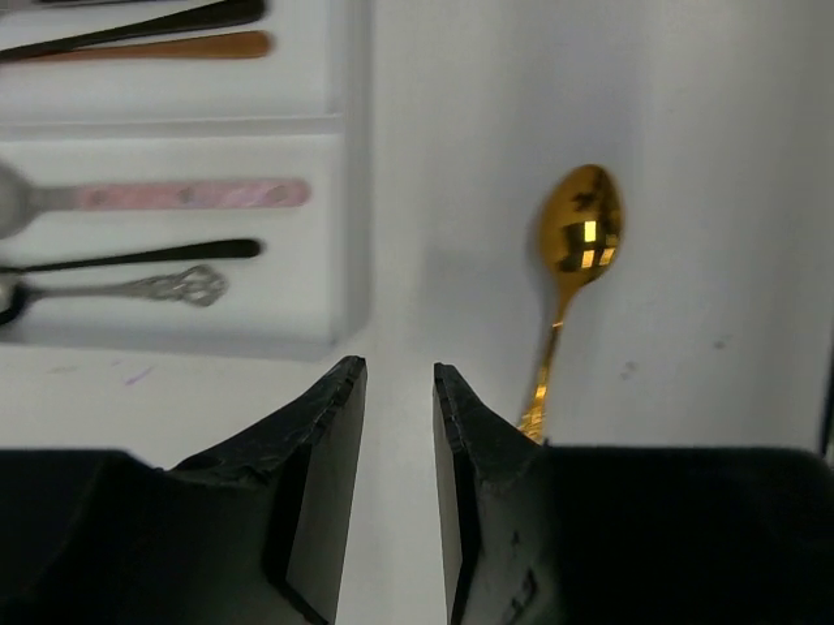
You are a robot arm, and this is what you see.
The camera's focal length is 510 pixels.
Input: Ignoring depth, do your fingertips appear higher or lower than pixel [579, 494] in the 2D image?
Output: Higher
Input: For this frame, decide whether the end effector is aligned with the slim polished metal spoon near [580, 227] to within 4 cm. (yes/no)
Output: No
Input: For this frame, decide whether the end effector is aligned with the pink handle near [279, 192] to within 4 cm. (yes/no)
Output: No
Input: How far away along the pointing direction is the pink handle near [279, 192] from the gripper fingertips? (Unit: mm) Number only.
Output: 116
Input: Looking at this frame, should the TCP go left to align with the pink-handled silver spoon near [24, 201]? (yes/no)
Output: Yes
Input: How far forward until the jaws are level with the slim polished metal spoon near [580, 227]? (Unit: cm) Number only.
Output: 8.8
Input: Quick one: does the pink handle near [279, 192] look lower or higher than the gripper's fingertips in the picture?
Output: Higher
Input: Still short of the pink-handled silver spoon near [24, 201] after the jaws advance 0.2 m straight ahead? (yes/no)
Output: No
